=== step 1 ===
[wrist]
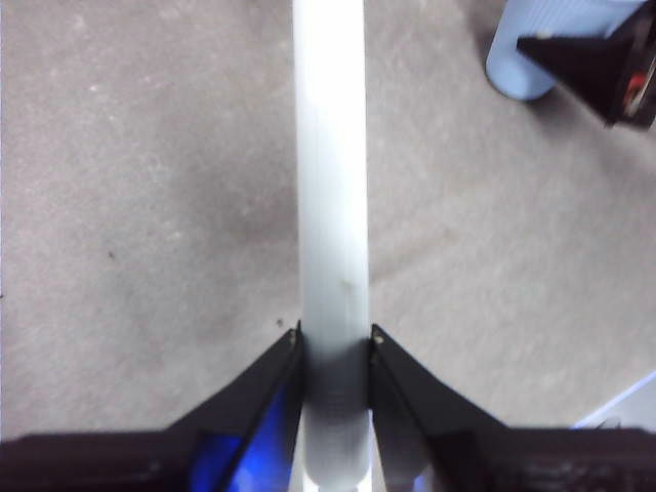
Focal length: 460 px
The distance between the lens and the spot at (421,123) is 36.6 centimeters.
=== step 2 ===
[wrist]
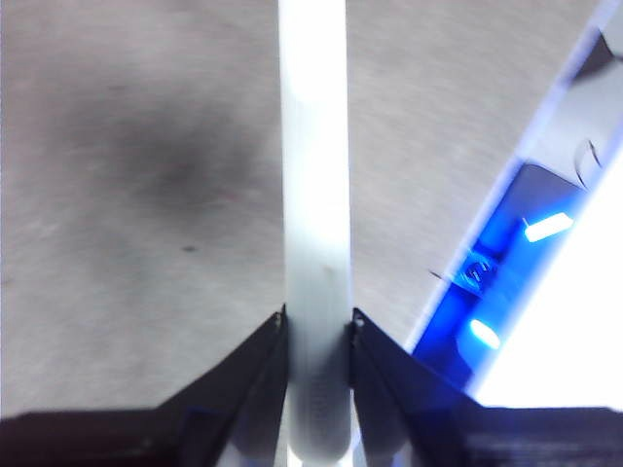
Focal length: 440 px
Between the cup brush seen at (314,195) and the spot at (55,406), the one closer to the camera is the cup brush seen at (314,195).
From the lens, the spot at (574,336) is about 26.1 centimeters away.
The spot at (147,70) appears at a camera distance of 29.5 centimeters.
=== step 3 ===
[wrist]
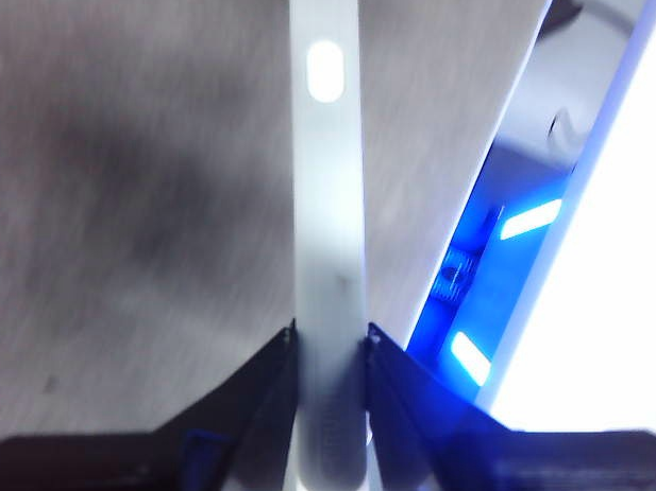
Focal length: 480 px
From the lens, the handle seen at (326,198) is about 11.4 centimeters away.
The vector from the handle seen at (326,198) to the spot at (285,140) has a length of 13.1 centimeters.
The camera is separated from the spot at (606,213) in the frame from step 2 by 26.1 centimeters.
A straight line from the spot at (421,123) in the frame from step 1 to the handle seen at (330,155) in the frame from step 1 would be 27.2 centimeters long.
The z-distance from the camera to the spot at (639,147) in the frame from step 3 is 22.7 centimeters.
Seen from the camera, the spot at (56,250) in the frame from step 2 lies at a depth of 29.2 centimeters.
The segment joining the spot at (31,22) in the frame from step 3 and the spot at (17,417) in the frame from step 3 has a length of 19.4 centimeters.
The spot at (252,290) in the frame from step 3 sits 23.7 centimeters from the camera.
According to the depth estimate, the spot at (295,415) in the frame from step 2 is 11.5 centimeters from the camera.
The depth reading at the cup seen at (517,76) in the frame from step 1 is 35.3 centimeters.
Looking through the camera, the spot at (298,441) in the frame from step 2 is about 11.5 centimeters away.
